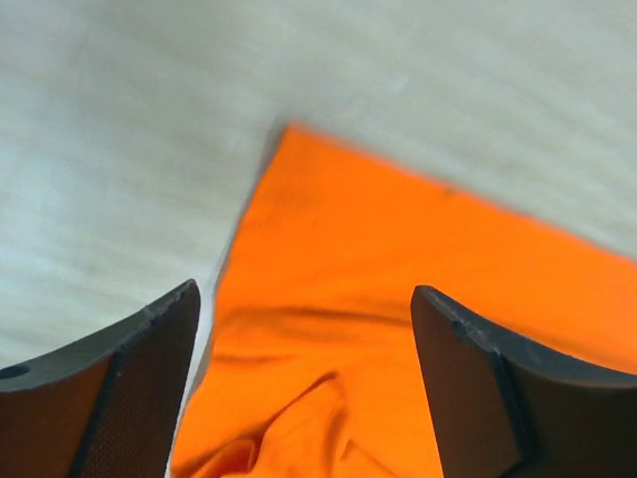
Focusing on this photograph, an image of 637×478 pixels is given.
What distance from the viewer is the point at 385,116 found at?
244 mm

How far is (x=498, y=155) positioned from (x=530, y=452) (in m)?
0.228

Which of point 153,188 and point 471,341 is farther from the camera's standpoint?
point 153,188

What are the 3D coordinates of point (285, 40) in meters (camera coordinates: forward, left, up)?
(0.223, 0.017, 0.101)

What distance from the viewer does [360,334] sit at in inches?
10.71

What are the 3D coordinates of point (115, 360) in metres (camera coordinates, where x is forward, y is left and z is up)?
(0.085, 0.040, -0.024)

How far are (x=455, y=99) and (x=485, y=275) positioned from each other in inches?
4.47

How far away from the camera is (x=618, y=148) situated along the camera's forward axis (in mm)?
288

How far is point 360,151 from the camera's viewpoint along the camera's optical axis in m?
0.246

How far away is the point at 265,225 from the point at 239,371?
0.089 m

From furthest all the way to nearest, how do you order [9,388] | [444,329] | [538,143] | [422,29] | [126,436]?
1. [538,143]
2. [422,29]
3. [444,329]
4. [126,436]
5. [9,388]

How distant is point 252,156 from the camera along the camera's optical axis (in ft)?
0.761

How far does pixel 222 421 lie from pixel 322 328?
8.2 cm

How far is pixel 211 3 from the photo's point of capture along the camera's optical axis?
211 mm

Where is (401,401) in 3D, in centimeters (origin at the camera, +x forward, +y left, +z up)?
(29.1, -5.6, -10.9)

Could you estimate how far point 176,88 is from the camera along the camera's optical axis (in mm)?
215

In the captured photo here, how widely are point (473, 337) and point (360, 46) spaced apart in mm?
184

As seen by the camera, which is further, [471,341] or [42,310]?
[42,310]

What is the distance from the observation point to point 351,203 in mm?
251

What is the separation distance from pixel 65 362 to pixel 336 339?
201mm

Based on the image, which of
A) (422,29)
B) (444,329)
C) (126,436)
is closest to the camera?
(126,436)

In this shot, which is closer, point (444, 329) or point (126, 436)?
point (126, 436)

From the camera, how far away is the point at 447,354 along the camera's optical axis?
4.40 inches
